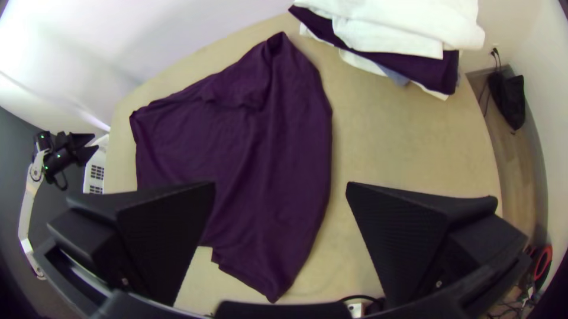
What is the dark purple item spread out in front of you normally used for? Probably wearing, as clothing
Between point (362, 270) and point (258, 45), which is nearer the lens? point (362, 270)
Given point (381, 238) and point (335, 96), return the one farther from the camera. point (335, 96)
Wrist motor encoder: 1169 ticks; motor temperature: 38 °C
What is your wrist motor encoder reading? 1169 ticks
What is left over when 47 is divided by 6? 5
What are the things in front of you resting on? A pale tabletop
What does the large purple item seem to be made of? Soft fabric
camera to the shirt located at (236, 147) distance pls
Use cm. 39.1 cm
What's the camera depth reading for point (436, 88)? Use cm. 22.2 cm
